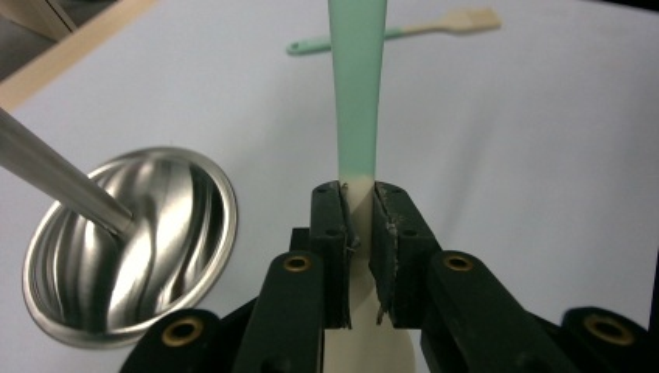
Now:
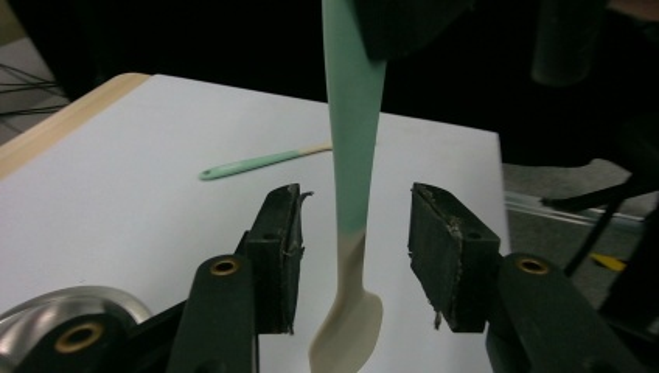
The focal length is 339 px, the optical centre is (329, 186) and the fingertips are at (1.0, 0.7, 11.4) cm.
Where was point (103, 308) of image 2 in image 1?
[190, 171]
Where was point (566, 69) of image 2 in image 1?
out of view
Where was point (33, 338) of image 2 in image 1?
[134, 184]
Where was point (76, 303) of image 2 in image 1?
[168, 162]
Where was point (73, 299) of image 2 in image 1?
[165, 157]
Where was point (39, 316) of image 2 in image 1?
[139, 167]
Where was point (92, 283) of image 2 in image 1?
[180, 145]
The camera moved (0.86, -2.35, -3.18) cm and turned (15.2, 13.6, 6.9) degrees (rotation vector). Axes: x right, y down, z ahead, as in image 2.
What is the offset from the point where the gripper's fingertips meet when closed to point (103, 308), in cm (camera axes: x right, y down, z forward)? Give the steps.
In image 1: (190, 171)
Lens distortion: small, but the parallax is too slight for a reliable depth
Depth ≈ 24.7 cm
Right of the camera ≈ -16.7 cm
Down from the camera ≈ 9.0 cm
Offset = (right, down, depth) - fingertips = (-16.7, 9.0, 24.7) - (1.0, 0.7, 11.4) = (-17.7, 8.3, 13.3) cm
If I closed now, would that point be between the fingertips? no
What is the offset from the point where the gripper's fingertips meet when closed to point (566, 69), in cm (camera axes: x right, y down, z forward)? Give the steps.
In image 1: out of view, so can't triangulate
Depth ≈ 15.2 cm
Right of the camera ≈ 10.8 cm
Down from the camera ≈ -5.3 cm
Offset = (right, down, depth) - fingertips = (10.8, -5.3, 15.2) - (1.0, 0.7, 11.4) = (9.8, -6.0, 3.8) cm
If I closed now, would that point be between the fingertips? no
